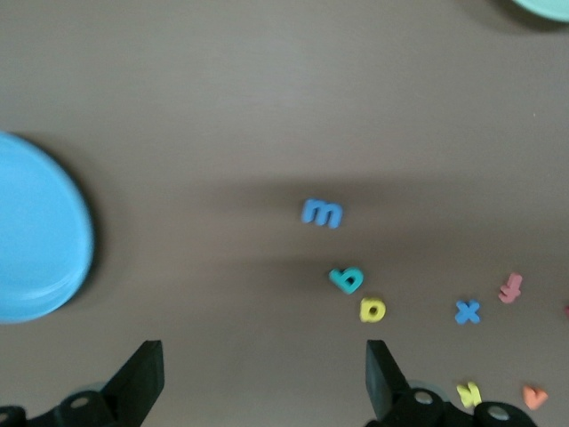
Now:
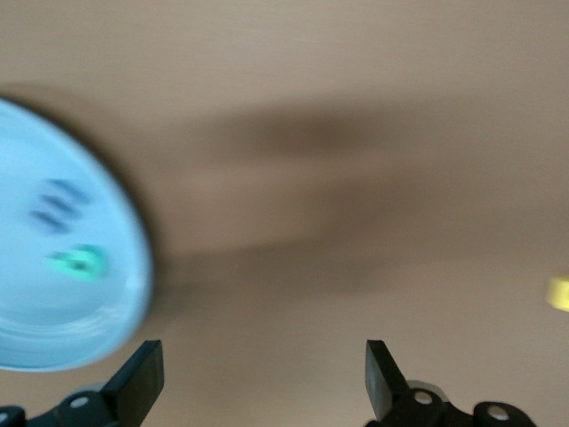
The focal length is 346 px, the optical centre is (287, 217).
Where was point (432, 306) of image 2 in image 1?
[282, 313]
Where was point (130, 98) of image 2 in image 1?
[100, 154]
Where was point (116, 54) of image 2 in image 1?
[96, 129]
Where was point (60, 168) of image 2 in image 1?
[49, 189]
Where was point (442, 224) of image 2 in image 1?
[286, 256]
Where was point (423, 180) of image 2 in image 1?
[274, 226]
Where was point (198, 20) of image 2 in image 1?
[146, 118]
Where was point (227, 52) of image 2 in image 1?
[161, 137]
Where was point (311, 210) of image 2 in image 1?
[204, 236]
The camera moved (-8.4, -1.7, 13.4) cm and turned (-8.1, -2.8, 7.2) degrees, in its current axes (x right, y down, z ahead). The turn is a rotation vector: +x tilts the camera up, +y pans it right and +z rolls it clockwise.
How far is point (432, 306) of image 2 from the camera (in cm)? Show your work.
Match in image 1: (282, 313)
Lens distortion: small
Without the rotation = (282, 313) rotated by (8.1, 2.8, -7.2) degrees = (308, 261)
Parallax in x = 308 − 432 = -124 px
Pixels from centre = 308 − 287 = 21 px
Depth = (focal length × move right − pixels from centre × move ahead) / parallax = (346 × (-8.4) − 21 × 13.4) / (-124) = (-2906.4 − 281.4) / (-124) = -3187.8 / (-124) = 25.7 cm
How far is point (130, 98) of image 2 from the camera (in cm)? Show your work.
Match in image 1: (100, 154)
Lens distortion: small
Without the rotation = (100, 154) rotated by (8.1, 2.8, -7.2) degrees = (106, 128)
Parallax in y = 128 − 98 = 30 px
Pixels from centre = 128 − 217 = -89 px
Depth = (focal length × move down − pixels from centre × move ahead) / parallax = (346 × (-1.7) − (-89) × 13.4) / 30 = (-588.2 − (-1192.6)) / 30 = 604.4 / 30 = 20.1 cm
